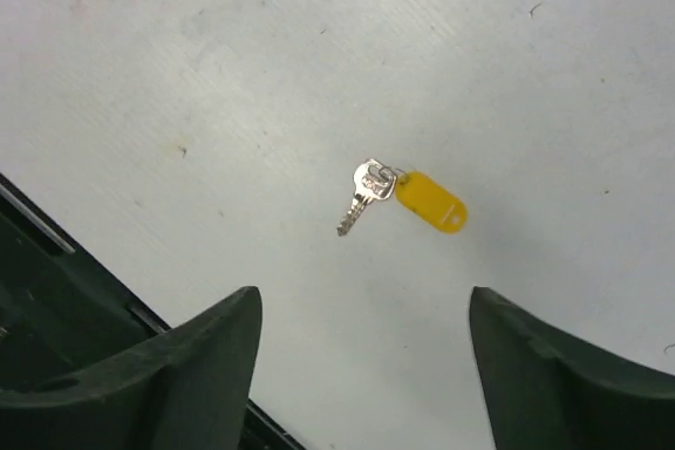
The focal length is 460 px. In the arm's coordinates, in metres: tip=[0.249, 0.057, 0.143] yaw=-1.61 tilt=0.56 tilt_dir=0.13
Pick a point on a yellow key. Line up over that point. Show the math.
Yellow key: pixel (425, 198)
Where the gripper would land: (390, 196)
Error right in the picture ≈ 0.022 m
Error up in the picture ≈ 0.001 m
Picture right, in the arm's axes = (cos(yaw), sin(yaw)) = (cos(-1.61), sin(-1.61)) = (-0.039, -0.999)
Picture up, in the arm's axes = (-sin(yaw), cos(yaw)) = (0.999, -0.039)
Move = error right × picture right + error up × picture up = 0.022 × (-0.039, -0.999) + 0.001 × (0.999, -0.039) = (0.000, -0.022) m
New position = tip + move = (0.249, 0.057) + (0.000, -0.022) = (0.249, 0.035) m
Length of the move = √(0.000² + (-0.022)²) = 0.022 m
Lined up to begin with (within 0.02 m)? 0.022 ≥ 0.02, so no
